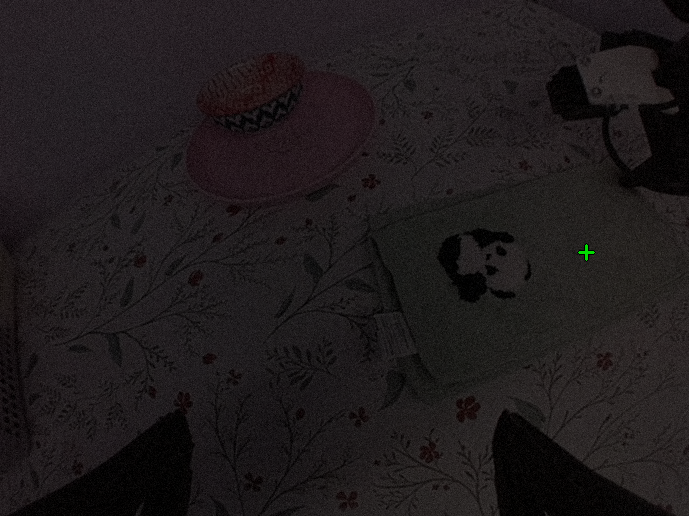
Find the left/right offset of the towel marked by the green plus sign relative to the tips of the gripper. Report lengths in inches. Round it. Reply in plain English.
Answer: For the towel marked by the green plus sign: 7 in to the right.
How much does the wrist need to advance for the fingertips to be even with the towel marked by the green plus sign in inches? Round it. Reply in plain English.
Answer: The towel marked by the green plus sign is 6 in ahead.
